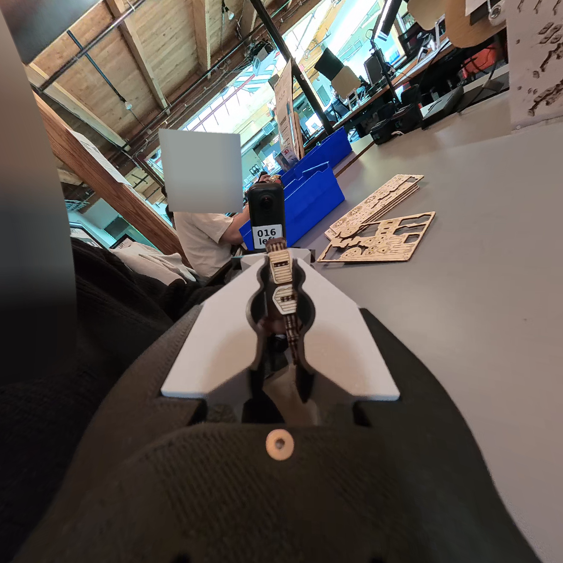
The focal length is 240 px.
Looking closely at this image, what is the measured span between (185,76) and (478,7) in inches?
256.80

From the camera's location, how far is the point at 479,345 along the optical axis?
0.171 metres

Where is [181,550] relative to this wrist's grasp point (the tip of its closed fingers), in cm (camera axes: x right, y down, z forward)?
(-1.6, 5.7, -11.5)

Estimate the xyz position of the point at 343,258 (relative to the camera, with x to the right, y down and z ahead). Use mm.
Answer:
(98, -37, 374)

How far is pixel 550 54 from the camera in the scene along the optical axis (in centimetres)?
27.3

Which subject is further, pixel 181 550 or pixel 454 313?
pixel 454 313

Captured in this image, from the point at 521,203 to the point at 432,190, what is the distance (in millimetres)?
142

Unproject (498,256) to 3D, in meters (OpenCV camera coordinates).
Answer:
(0.195, -0.022, 0.212)

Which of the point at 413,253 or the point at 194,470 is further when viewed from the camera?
the point at 413,253

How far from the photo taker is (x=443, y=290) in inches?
8.86

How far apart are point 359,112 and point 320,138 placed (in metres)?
1.209

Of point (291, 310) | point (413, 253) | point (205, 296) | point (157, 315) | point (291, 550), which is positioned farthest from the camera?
point (205, 296)

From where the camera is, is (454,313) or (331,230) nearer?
(454,313)

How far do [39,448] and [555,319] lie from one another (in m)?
0.349

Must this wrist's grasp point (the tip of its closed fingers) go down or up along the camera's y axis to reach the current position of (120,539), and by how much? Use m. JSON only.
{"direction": "down", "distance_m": 0.056}

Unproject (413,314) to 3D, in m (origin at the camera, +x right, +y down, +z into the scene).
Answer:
(0.126, 0.032, 0.226)

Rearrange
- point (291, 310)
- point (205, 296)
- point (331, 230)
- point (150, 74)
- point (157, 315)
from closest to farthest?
point (291, 310)
point (157, 315)
point (205, 296)
point (331, 230)
point (150, 74)

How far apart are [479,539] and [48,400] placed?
0.828ft

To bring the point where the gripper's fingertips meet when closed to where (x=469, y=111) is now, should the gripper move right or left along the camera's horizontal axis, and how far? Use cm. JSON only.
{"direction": "right", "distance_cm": 40.1}

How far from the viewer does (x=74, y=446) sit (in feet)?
0.559

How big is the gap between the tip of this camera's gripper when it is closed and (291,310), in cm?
3.4

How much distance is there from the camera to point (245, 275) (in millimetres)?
113

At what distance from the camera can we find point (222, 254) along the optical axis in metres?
1.236

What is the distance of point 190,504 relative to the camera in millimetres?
42

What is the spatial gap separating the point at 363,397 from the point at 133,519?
5.3 cm

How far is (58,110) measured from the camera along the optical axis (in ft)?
10.880

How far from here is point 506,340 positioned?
162mm
